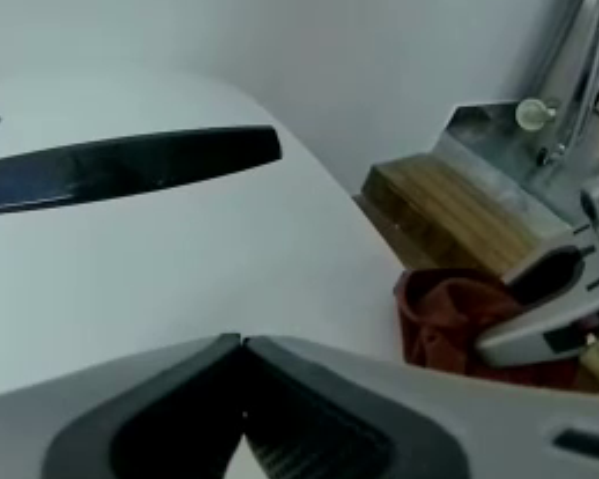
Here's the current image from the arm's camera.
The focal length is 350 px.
Query: From where this photo was taken, how far away is point column 100, row 214?
Result: 0.238 m or so.
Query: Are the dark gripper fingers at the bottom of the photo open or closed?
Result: Closed, with tips together
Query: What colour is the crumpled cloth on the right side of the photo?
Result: The cloth is reddish-brown.
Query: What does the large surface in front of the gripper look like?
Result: It is a smooth, plain white surface with a rounded edge.
